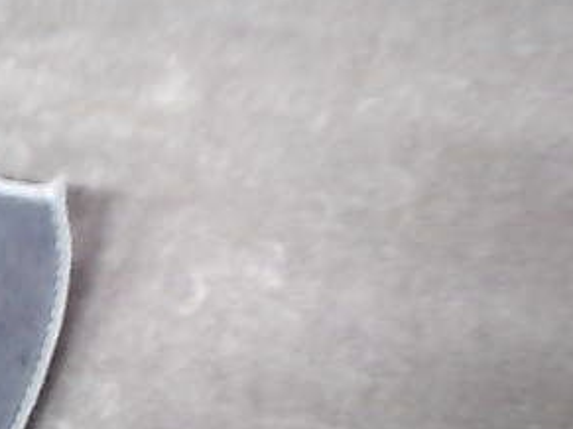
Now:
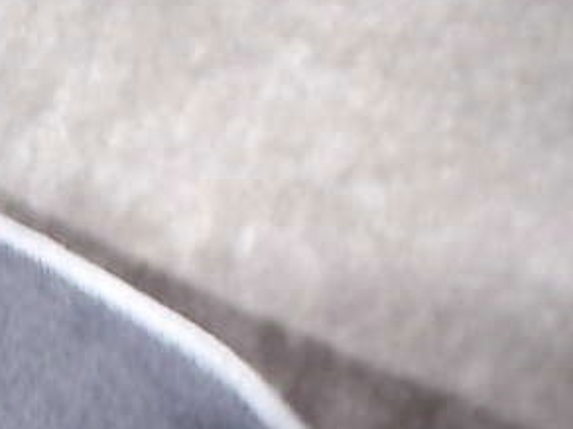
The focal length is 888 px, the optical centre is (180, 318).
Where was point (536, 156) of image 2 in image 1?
[114, 93]
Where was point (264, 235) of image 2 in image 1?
[2, 139]
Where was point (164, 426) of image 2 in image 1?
out of view
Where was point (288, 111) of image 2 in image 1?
[10, 86]
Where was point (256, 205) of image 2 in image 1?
out of view
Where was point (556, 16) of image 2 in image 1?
[120, 41]
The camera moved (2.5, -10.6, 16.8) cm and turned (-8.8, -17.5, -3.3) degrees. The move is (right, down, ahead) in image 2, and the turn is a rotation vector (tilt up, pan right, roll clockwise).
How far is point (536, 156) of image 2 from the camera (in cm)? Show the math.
Same point in image 1: (114, 93)
Lens distortion: small
Without the rotation = (114, 93) rotated by (8.8, 17.5, 3.3) degrees = (412, -64)
Disparity in y = -64 - 156 = -220 px
Pixels from centre = -64 - 318 = -382 px
Depth = (focal length × move down - pixels from centre × move ahead) / disparity = (888 × (-10.6) - (-382) × 16.8) / (-220) = (-9412.8 - (-6417.6)) / (-220) = -2995.2 / (-220) = 13.6 cm
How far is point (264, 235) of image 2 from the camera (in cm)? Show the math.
Same point in image 1: (2, 139)
Lens distortion: small
Without the rotation = (2, 139) rotated by (8.8, 17.5, 3.3) degrees = (290, -9)
Disparity in y = -9 - 235 = -244 px
Pixels from centre = -9 - 318 = -327 px
Depth = (focal length × move down - pixels from centre × move ahead) / disparity = (888 × (-10.6) - (-327) × 16.8) / (-244) = (-9412.8 - (-5493.6)) / (-244) = -3919.2 / (-244) = 16.1 cm
